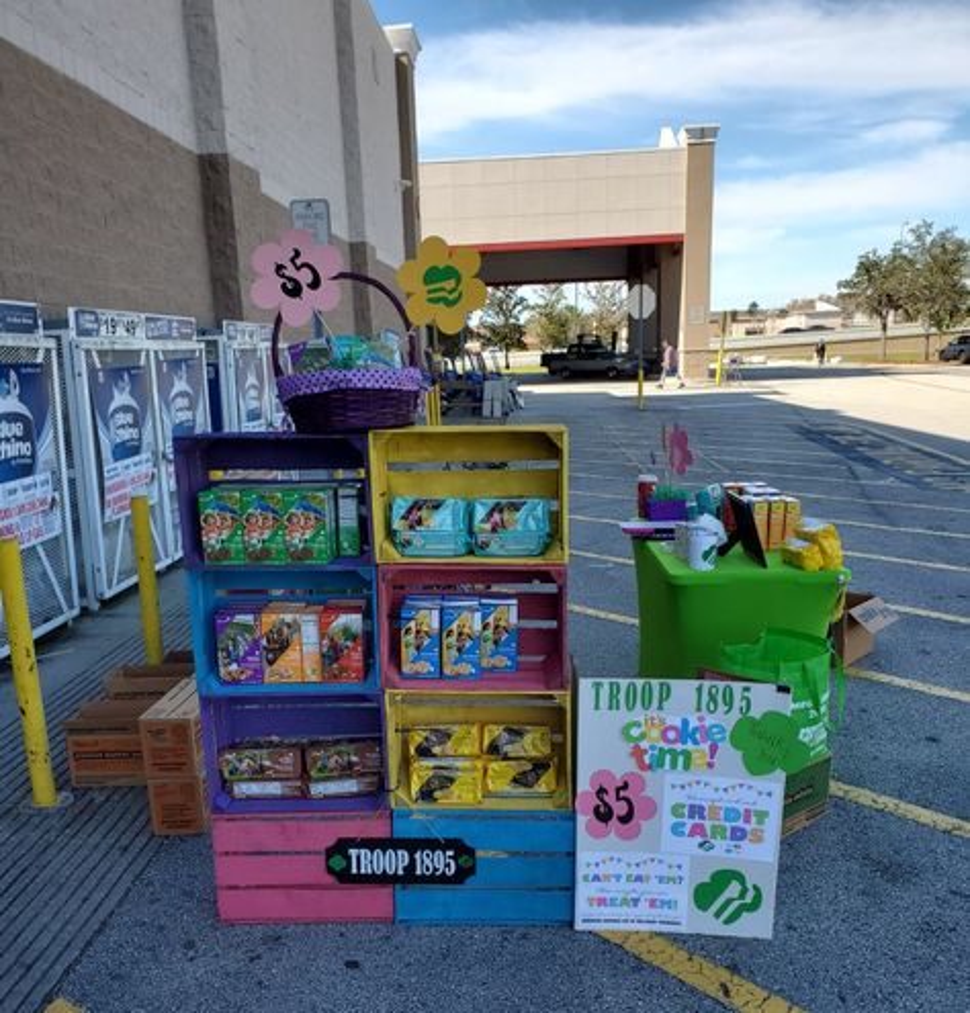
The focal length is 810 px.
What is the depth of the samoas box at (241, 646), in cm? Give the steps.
Endpoints: (234, 607), (240, 685)
Physical size ≈ 30.8 cm
Size in pixels = √((240 − 234)² + (685 − 607)²) = 78 px
Depth = focal length × physical size ÷ size in pixels = 810 × 30.8 ÷ 78 = 319.8 cm
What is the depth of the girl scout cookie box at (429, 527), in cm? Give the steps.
Endpoints: (389, 527), (469, 527)
Physical size ≈ 30.5 cm
Size in pixels = 469 − 389 = 80 px
Depth = focal length × physical size ÷ size in pixels = 810 × 30.5 ÷ 80 = 308.8 cm
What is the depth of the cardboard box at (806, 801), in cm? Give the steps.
Endpoints: (827, 755), (784, 836)
Physical size ≈ 41.4 cm
Size in pixels = √((827 − 784)² + (836 − 755)²) = 92 px
Depth = focal length × physical size ÷ size in pixels = 810 × 41.4 ÷ 92 = 364.5 cm
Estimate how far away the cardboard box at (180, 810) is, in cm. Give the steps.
Endpoints: (148, 806), (205, 806)
Physical size ≈ 26.7 cm
Size in pixels = 205 − 148 = 57 px
Depth = focal length × physical size ÷ size in pixels = 810 × 26.7 ÷ 57 = 379.4 cm
